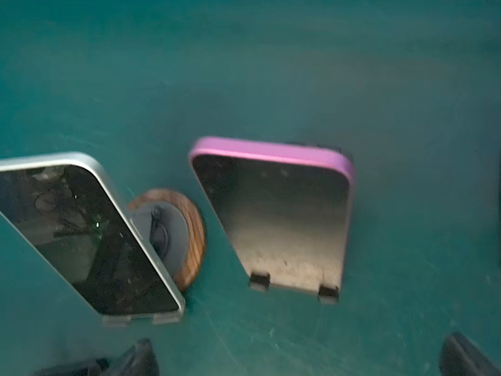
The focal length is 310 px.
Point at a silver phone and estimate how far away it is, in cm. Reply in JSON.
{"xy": [74, 231], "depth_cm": 19.7}
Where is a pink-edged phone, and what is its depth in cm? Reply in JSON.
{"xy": [273, 216], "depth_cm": 16.1}
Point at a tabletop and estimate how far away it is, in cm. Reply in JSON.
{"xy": [376, 61], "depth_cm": 31.3}
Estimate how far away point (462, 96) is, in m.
0.290
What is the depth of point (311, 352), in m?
0.245
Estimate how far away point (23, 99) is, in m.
0.361
